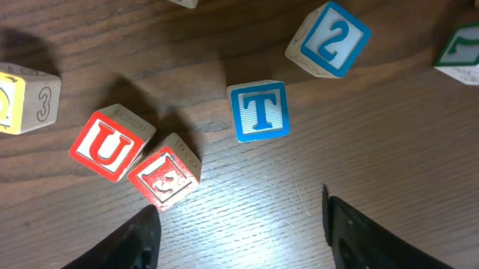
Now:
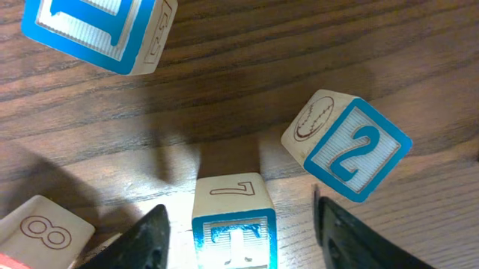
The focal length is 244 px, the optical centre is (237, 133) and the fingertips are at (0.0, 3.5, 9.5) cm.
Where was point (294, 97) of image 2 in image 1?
[292, 23]
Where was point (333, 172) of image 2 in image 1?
[320, 55]
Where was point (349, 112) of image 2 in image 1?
[326, 11]
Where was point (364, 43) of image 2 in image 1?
out of view
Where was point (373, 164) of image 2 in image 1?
[346, 48]
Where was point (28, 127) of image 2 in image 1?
[112, 53]
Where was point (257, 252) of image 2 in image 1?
[274, 117]
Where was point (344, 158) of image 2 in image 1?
[327, 43]
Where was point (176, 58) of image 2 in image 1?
out of view
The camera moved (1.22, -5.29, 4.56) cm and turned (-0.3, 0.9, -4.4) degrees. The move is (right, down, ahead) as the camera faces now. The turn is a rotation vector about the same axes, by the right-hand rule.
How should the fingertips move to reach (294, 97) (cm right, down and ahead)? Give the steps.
In image 1: (292, 23)
Lens distortion: small
With the camera's turn undone = (292, 23) rotated by (0.3, -0.9, 4.4) degrees = (296, 26)
Parallax in y = 26 - 97 = -71 px
Pixels from centre = 26 - 133 = -107 px
Depth = (focal length * move down - pixels from centre * move ahead) / parallax = (244 * (-5.29) - (-107) * 4.56) / (-71) = (-1290.76 - (-487.92)) / (-71) = -802.84 / (-71) = 11.3 cm
Right of the camera = (x - centre x) * depth / focal length = (294 - 237) * 11.3 / 244 = 2.6 cm
Down from the camera = (y - centre y) * depth / focal length = (97 - 133) * 11.3 / 244 = -1.7 cm
From the fingertips = (right, down, depth) - fingertips = (2.6, -1.7, 11.3) - (0.0, 3.5, 9.5) = (2.6, -5.2, 1.8) cm
If I closed now, would that point be between the fingertips? no
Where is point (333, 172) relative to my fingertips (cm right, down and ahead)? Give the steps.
In image 1: (320, 55)
Lens distortion: small
With the camera's turn undone = (320, 55) rotated by (0.3, -0.9, 4.4) degrees = (322, 60)
Parallax in y = 60 - 172 = -112 px
Pixels from centre = 60 - 133 = -73 px
Depth = (focal length * move down - pixels from centre * move ahead) / parallax = (244 * (-5.29) - (-73) * 4.56) / (-112) = (-1290.76 - (-332.88)) / (-112) = -957.88 / (-112) = 8.6 cm
Right of the camera = (x - centre x) * depth / focal length = (333 - 237) * 8.6 / 244 = 3.4 cm
Down from the camera = (y - centre y) * depth / focal length = (172 - 133) * 8.6 / 244 = 1.4 cm
From the fingertips = (right, down, depth) - fingertips = (3.4, 1.4, 8.6) - (0.0, 3.5, 9.5) = (3.4, -2.1, -0.9) cm
If I closed now, would that point be between the fingertips? no
